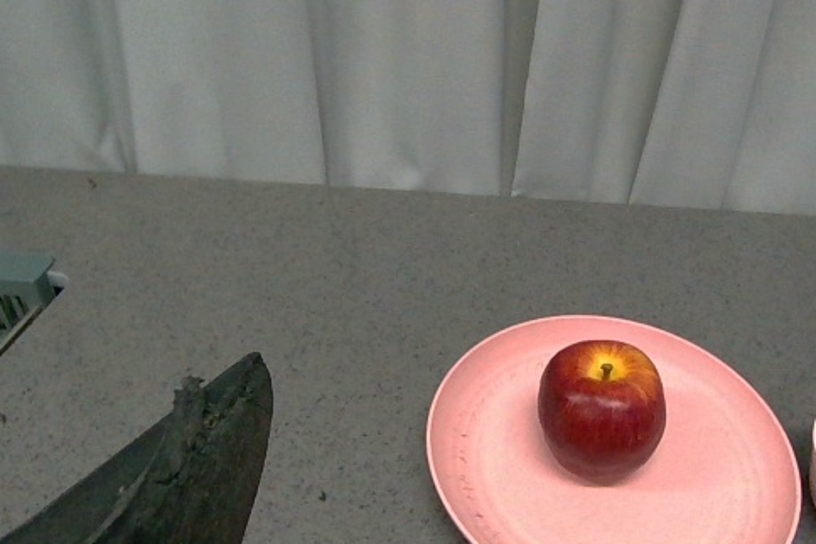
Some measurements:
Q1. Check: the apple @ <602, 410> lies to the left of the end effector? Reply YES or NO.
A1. NO

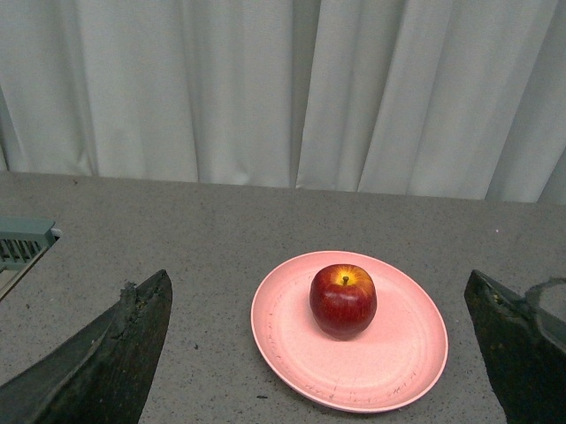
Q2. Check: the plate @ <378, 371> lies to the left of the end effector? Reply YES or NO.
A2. NO

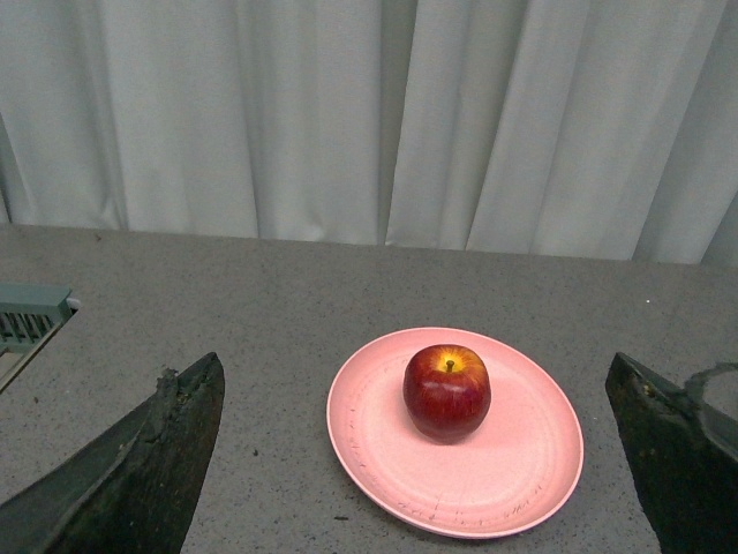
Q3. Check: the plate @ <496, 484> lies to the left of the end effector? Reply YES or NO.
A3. NO

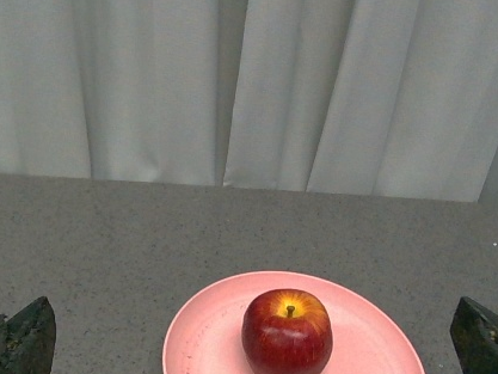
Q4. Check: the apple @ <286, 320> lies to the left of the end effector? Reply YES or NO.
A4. NO

